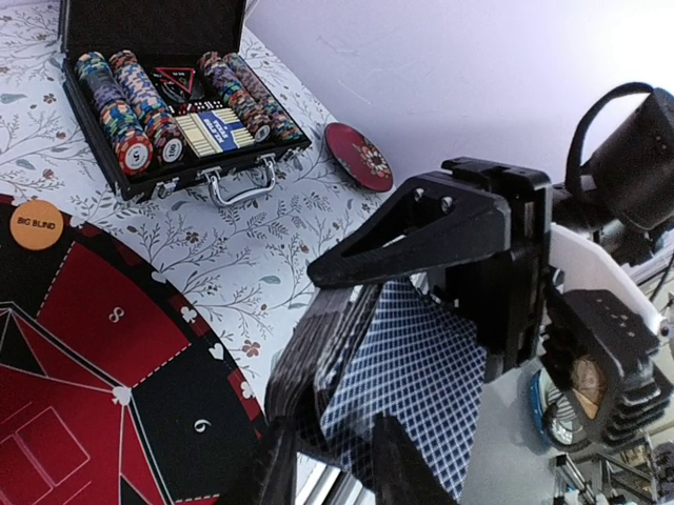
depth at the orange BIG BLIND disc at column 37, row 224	22.6 cm
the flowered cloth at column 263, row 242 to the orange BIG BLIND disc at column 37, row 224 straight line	23.7 cm
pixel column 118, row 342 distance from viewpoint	23.6 cm
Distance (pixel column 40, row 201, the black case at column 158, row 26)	28.8 cm
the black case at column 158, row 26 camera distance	37.3 cm
